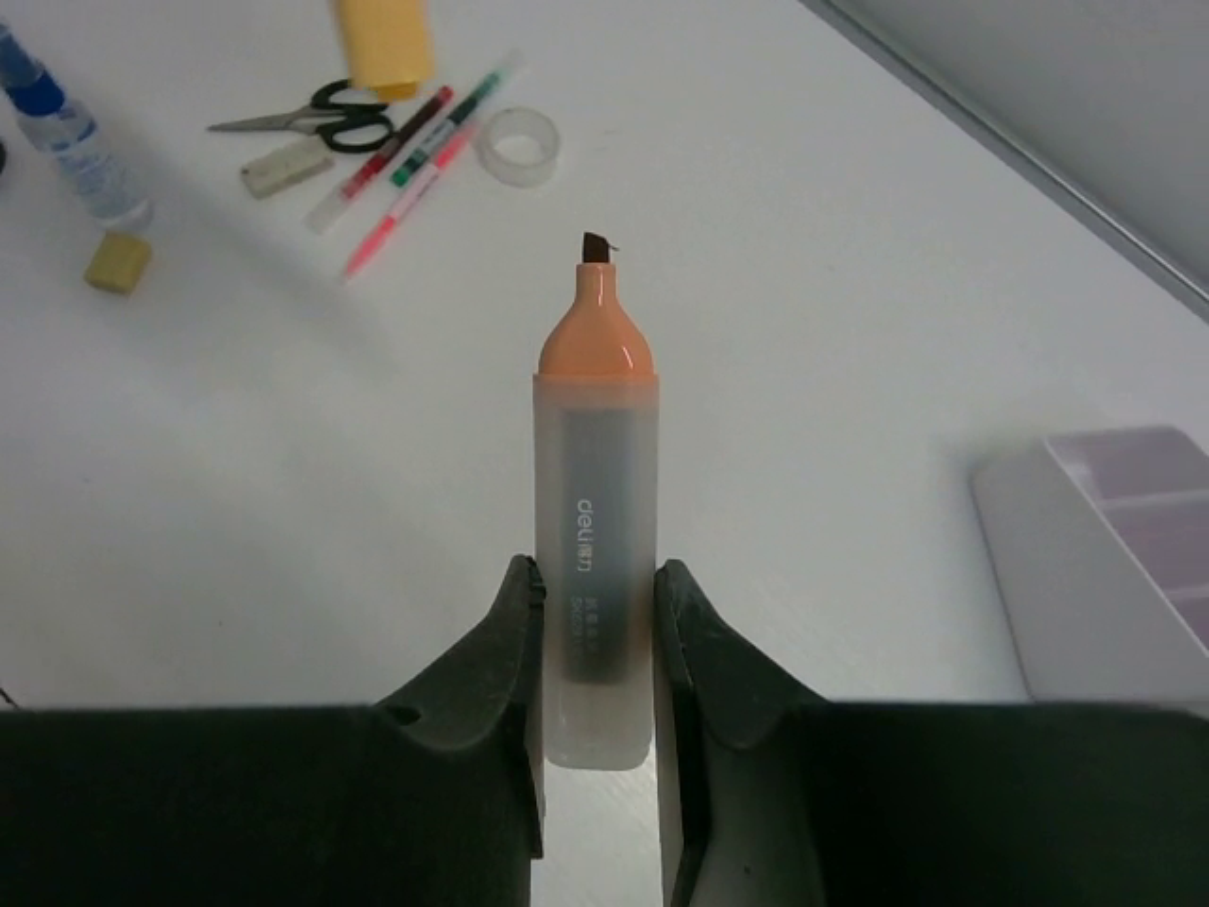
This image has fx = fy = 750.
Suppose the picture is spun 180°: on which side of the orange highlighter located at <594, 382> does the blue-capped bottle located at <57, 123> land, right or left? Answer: Right.
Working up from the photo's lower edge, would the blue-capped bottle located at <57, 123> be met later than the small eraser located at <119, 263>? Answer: Yes.
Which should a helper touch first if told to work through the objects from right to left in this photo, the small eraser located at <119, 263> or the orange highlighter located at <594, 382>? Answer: The orange highlighter.
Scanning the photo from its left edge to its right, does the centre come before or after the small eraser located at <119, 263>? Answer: After.
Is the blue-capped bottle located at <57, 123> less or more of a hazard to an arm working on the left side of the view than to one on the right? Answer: More.
